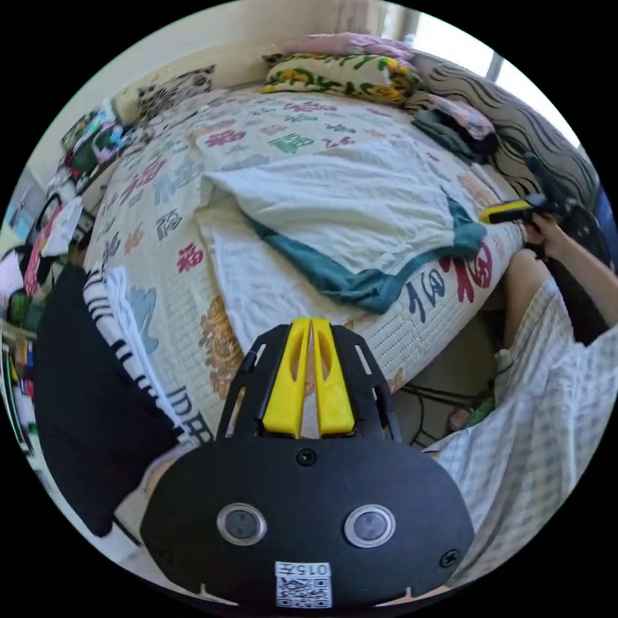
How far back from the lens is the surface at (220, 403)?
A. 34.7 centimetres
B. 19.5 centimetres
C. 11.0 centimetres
B
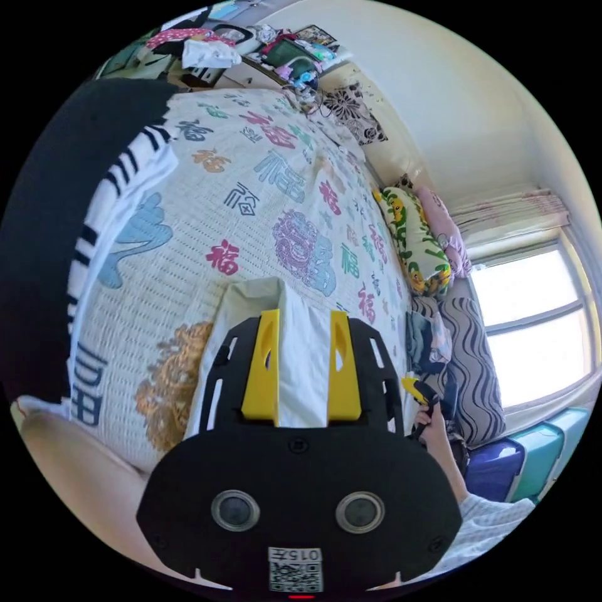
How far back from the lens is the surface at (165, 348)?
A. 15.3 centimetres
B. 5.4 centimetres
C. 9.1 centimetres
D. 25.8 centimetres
A
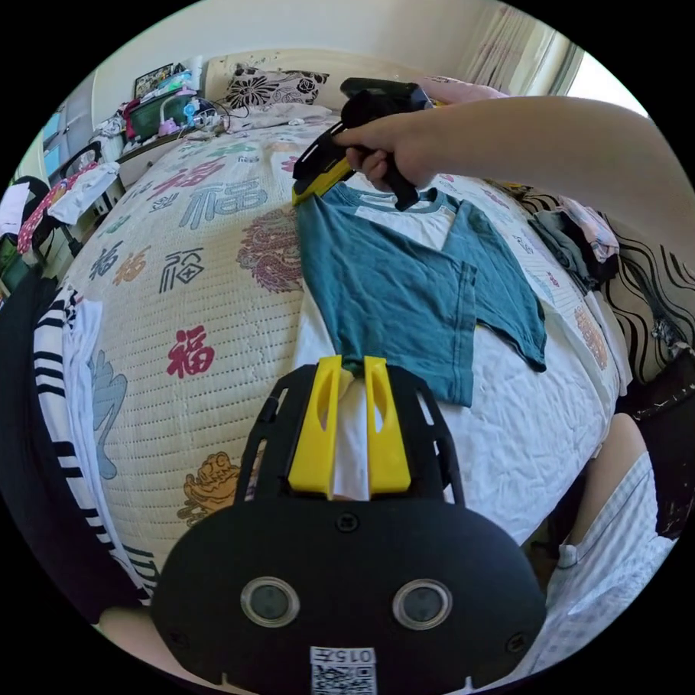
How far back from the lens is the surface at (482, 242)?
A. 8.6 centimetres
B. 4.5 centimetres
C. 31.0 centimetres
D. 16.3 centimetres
C
